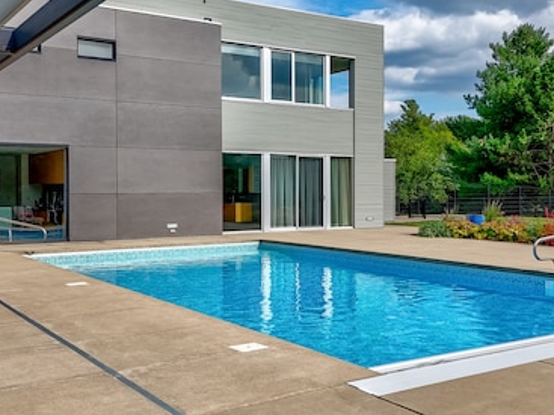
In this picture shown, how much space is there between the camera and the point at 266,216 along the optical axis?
19070mm

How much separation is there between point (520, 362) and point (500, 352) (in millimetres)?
424

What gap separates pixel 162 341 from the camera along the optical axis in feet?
18.8

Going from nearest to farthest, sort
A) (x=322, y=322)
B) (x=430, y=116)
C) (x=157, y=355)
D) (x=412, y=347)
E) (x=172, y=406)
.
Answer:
(x=172, y=406) → (x=157, y=355) → (x=412, y=347) → (x=322, y=322) → (x=430, y=116)

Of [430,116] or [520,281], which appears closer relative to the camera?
[520,281]

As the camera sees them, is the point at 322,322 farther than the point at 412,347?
Yes

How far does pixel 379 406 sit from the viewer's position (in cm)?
389

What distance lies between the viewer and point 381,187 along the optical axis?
21.2m

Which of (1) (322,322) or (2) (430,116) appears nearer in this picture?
(1) (322,322)

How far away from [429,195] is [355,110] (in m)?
11.4

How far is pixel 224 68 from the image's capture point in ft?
61.1

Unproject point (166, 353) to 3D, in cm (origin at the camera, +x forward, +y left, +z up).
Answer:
(529, 83, -111)

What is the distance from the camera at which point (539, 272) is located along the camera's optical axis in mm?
9787

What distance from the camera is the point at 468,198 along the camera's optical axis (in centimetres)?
3123

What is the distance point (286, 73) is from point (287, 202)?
3.74 metres

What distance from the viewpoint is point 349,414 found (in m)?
3.78

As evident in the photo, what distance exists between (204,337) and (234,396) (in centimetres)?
176

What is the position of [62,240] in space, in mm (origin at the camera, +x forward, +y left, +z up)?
(15986, 4869, -752)

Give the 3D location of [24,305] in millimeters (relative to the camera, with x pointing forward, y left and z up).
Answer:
(7570, 2695, -1051)

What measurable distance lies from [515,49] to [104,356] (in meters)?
34.0

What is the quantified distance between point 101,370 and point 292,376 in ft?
4.42

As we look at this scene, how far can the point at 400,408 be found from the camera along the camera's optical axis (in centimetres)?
386

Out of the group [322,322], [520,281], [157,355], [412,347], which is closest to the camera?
[157,355]
